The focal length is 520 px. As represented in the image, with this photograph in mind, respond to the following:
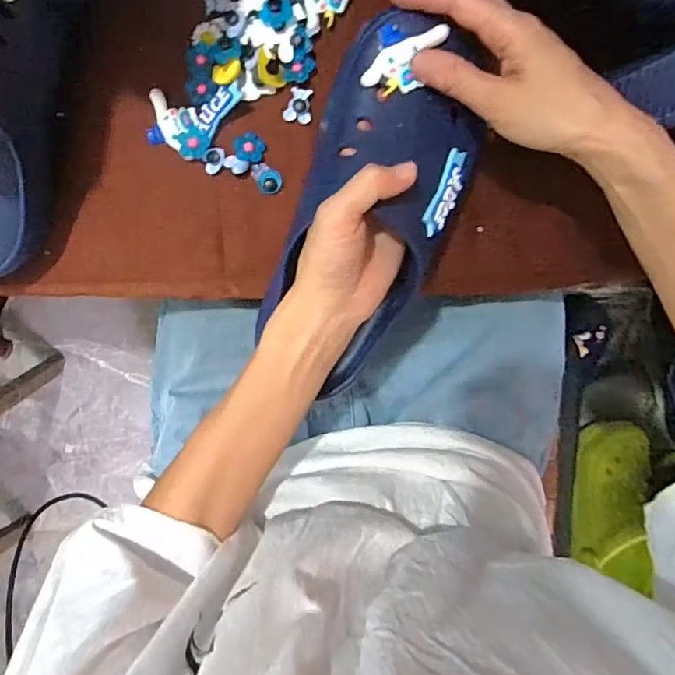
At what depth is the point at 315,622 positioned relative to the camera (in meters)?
0.296

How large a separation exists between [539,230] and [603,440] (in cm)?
61.1

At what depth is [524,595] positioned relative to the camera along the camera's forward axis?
0.360m

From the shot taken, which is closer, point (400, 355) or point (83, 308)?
point (400, 355)

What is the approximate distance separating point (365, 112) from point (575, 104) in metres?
0.114

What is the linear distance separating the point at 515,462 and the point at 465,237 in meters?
0.223

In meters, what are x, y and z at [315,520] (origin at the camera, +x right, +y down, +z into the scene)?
(-0.021, 0.121, 0.385)

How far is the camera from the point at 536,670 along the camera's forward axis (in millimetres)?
292

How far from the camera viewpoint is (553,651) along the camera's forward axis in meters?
0.308

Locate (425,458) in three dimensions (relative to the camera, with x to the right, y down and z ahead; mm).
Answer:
(65, 96, 484)

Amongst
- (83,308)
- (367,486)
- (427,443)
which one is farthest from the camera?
(83,308)

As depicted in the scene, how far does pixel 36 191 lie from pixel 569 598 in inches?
17.64

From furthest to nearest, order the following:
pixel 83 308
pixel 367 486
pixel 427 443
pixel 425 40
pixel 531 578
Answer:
pixel 83 308
pixel 427 443
pixel 367 486
pixel 531 578
pixel 425 40

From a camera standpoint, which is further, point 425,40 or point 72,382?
point 72,382

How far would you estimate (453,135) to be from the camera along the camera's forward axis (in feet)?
1.157

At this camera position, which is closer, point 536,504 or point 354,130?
point 354,130

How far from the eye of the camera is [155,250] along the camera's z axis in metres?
0.413

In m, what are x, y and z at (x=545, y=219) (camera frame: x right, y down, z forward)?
(0.148, -0.092, 0.422)

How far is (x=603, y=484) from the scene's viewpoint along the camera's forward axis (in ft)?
3.077

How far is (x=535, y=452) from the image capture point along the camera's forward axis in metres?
0.569

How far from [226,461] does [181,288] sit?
15.6 centimetres

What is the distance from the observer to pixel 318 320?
32.6 cm

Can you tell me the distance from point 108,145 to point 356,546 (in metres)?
0.343
